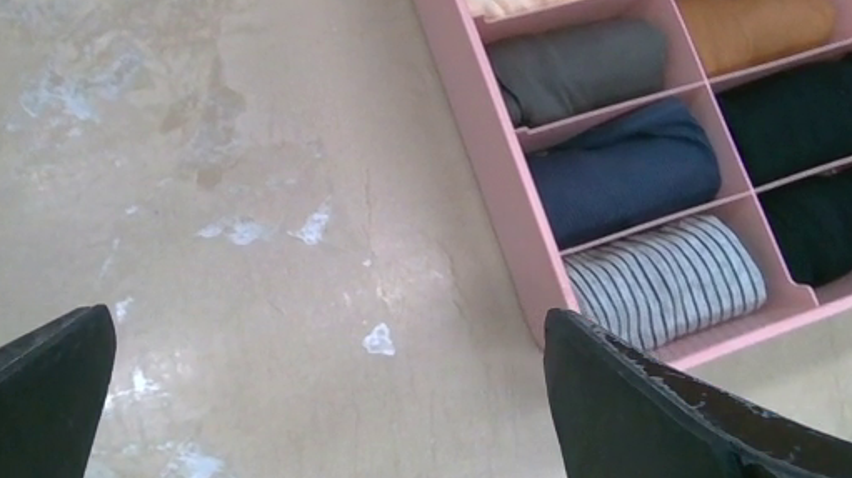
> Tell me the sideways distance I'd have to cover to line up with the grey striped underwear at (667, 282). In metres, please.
From here, 0.152 metres to the right.
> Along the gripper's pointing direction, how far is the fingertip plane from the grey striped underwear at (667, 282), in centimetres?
11.7 centimetres ahead.
